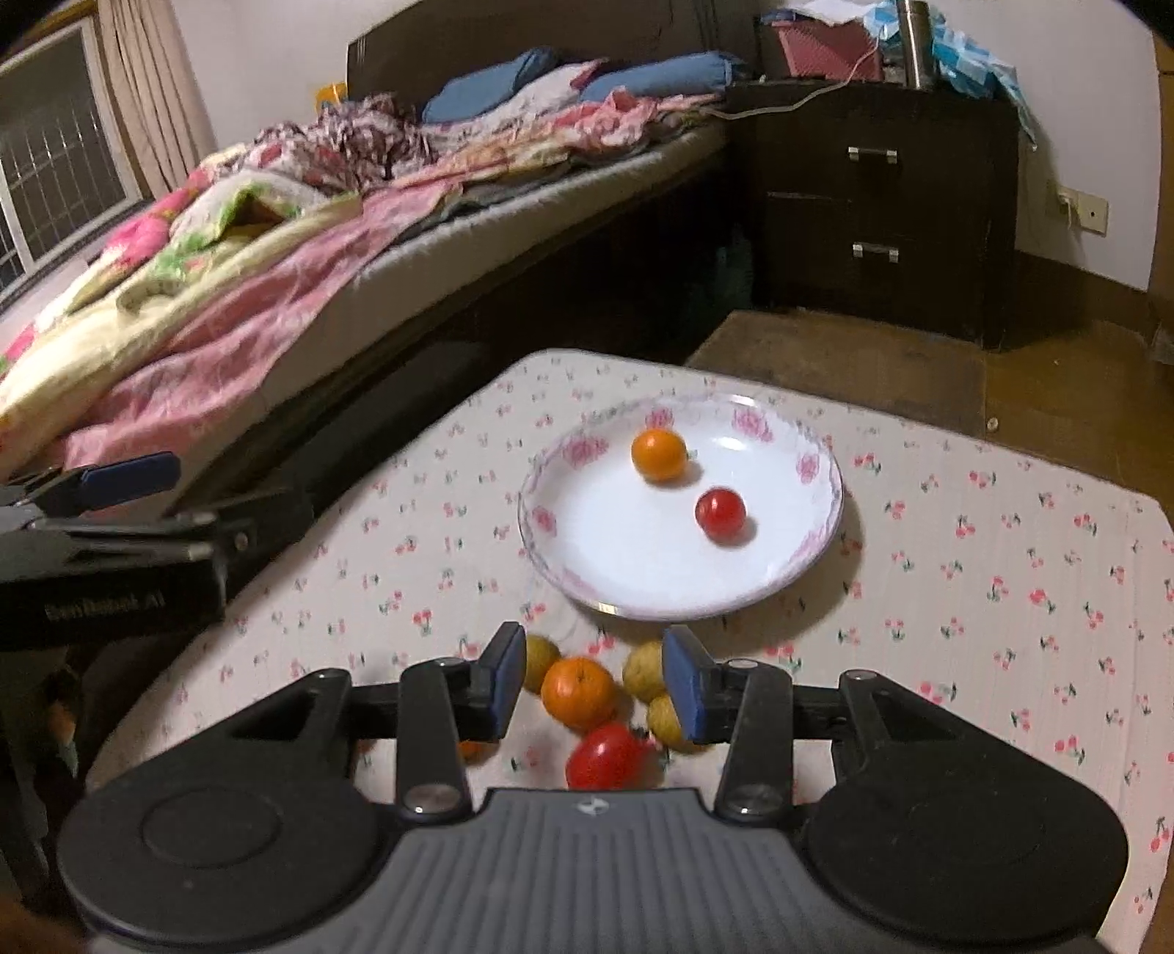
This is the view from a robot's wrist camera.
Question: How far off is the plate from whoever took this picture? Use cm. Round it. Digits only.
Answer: 28

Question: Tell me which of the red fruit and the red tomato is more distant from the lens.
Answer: red tomato

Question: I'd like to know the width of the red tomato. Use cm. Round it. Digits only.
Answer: 3

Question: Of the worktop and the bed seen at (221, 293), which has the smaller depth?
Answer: worktop

